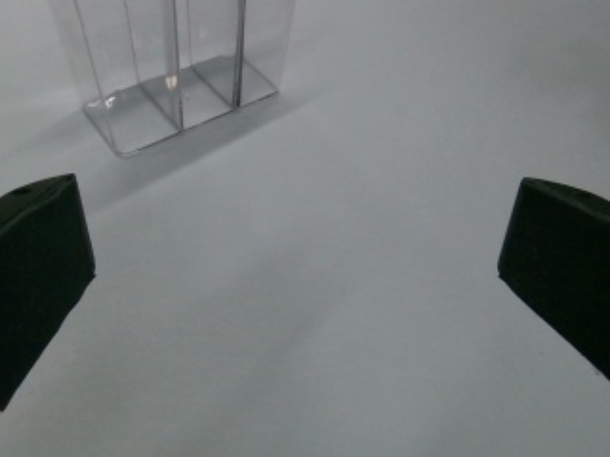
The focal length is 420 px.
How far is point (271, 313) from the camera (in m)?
0.207
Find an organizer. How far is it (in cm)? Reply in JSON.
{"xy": [176, 59], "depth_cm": 22.1}
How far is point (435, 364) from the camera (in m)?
0.202
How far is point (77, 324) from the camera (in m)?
0.192
